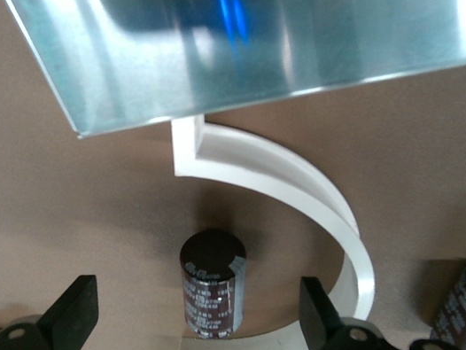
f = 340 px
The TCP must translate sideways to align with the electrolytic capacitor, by 0.3 inches to the right.
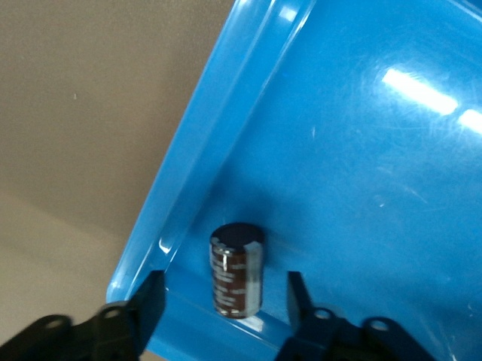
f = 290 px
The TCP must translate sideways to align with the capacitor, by 0.3 inches to the right.
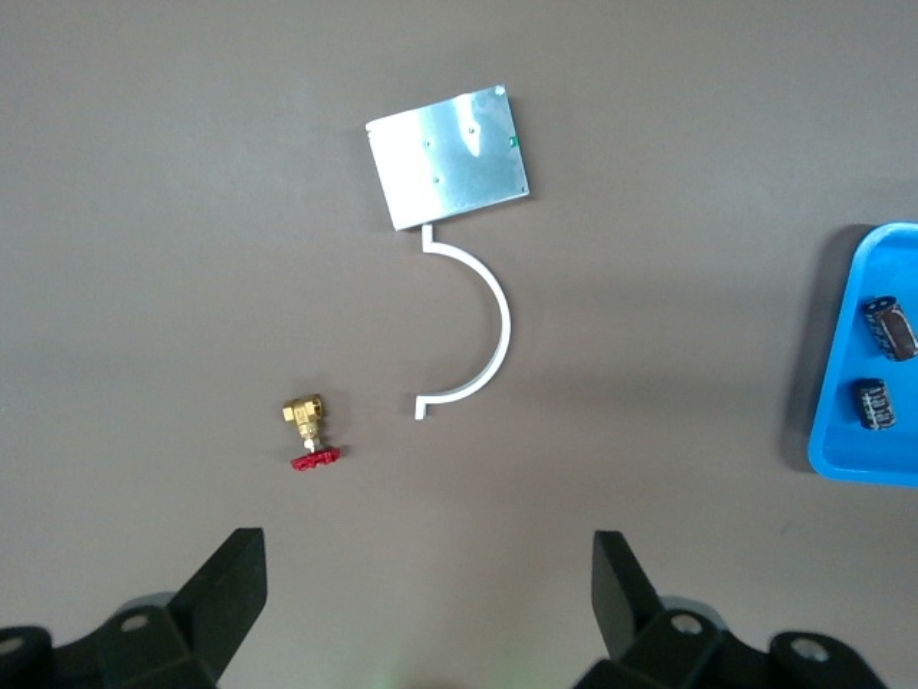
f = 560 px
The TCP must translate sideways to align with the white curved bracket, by 2.0 inches to the right.
